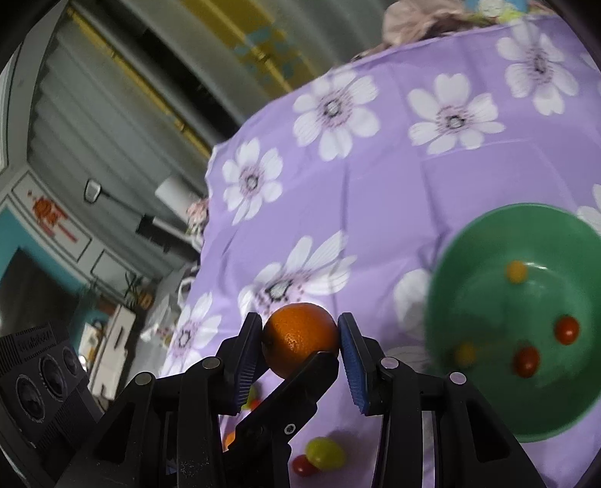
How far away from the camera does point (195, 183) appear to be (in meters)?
1.274

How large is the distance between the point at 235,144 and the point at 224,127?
48.0 cm

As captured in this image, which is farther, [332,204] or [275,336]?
[332,204]

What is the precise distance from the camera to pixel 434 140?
412 millimetres

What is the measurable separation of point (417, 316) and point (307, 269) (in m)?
0.210

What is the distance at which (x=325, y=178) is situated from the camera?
0.551m

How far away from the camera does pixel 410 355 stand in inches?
7.65

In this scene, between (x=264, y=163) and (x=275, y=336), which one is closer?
(x=275, y=336)

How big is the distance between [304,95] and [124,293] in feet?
7.796

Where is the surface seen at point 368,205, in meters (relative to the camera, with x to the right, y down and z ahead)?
(0.122, -0.070, 0.407)

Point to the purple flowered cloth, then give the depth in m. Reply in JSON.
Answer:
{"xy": [378, 195], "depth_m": 0.406}

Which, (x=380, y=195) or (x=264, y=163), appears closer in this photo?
(x=380, y=195)

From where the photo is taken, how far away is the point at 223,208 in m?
0.768

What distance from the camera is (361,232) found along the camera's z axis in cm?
37.3

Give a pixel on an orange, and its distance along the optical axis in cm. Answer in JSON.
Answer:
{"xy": [299, 340], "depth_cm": 9.7}

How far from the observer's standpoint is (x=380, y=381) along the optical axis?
66mm

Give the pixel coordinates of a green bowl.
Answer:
[570,397]

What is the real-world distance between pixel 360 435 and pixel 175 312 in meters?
0.992

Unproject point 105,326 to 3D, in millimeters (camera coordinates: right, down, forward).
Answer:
(-1794, 720, 1514)

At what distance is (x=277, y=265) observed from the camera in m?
0.455
